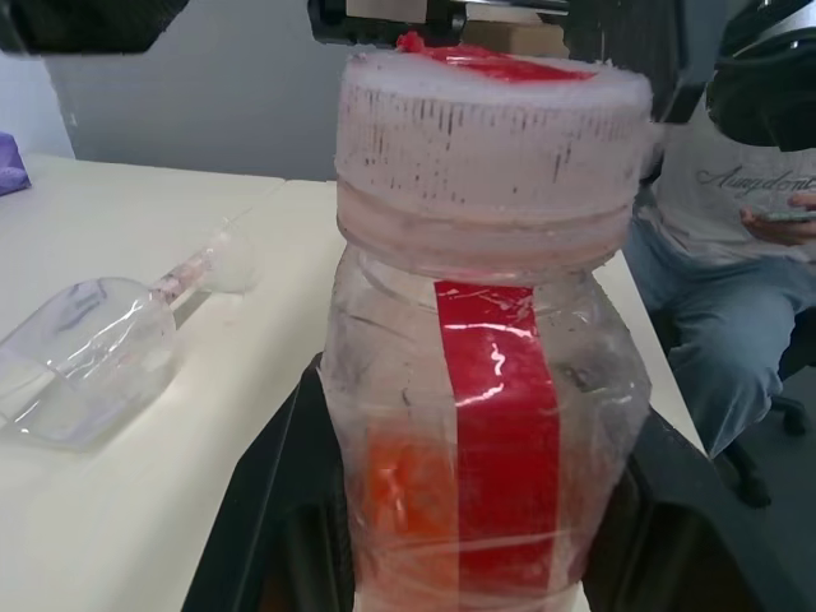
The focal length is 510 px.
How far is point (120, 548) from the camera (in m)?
0.210
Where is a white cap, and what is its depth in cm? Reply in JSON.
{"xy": [429, 177], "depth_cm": 5.5}
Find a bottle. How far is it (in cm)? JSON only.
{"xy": [460, 319], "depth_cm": 5.9}
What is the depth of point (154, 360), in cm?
27.7
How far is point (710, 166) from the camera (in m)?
0.925
